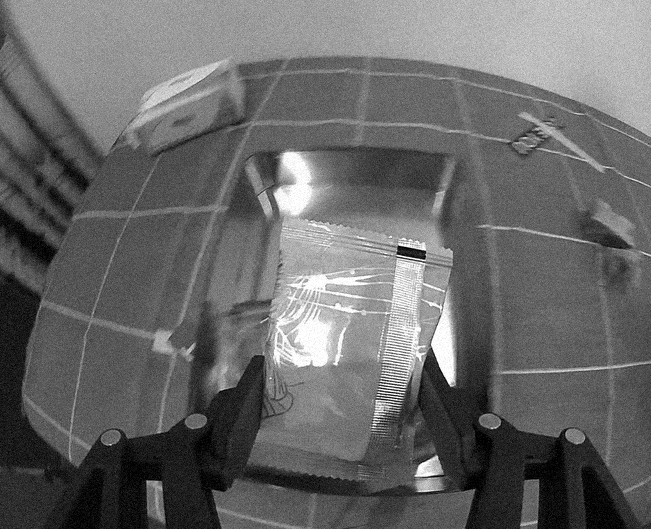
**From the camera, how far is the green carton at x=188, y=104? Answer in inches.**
11.3 inches

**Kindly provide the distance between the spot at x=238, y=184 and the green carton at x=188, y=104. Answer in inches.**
6.3 inches

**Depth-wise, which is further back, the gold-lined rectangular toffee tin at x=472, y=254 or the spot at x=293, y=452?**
The gold-lined rectangular toffee tin at x=472, y=254

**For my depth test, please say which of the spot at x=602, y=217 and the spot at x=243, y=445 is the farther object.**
The spot at x=602, y=217

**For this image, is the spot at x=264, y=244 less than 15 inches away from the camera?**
Yes

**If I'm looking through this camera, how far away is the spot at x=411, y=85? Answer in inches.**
13.4 inches

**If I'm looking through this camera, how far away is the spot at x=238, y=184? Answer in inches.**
8.9 inches

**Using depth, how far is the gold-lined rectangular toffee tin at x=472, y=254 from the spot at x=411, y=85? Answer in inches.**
10.8 inches

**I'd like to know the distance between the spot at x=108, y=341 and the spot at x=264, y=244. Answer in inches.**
7.1 inches

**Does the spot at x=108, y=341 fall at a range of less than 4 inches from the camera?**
No

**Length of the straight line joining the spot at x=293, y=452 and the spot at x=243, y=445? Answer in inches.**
1.0 inches

